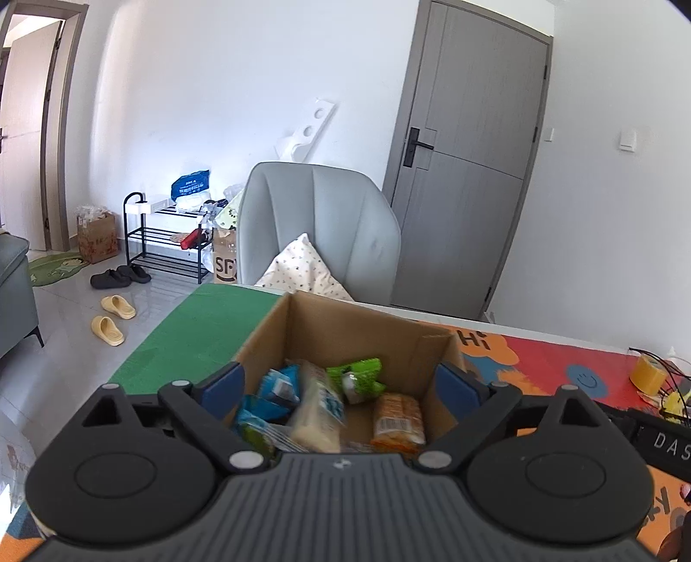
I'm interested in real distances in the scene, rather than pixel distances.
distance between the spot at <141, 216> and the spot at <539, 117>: 8.6 ft
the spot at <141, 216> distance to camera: 6.1 ft
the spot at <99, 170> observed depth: 5.9 ft
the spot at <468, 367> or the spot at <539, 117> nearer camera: The spot at <468, 367>
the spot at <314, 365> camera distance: 0.9 ft
